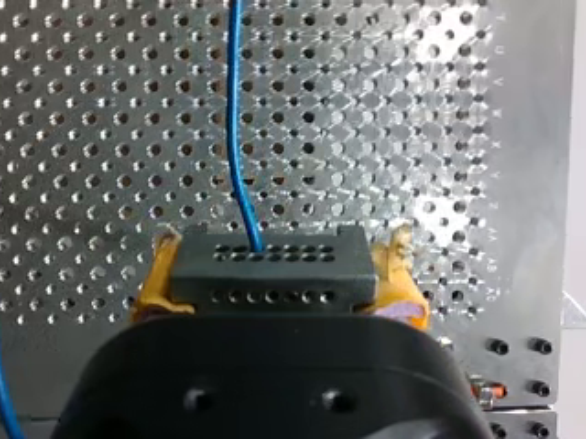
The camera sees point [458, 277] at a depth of 37.4 cm.
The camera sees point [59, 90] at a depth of 34.8 cm.
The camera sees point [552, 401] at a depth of 38.4 cm.
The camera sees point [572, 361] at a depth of 40.3 cm.
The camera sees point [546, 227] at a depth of 37.4 cm.
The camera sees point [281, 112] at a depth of 35.5 cm.
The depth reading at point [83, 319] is 36.3 cm.
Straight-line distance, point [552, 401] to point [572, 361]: 3.7 cm.
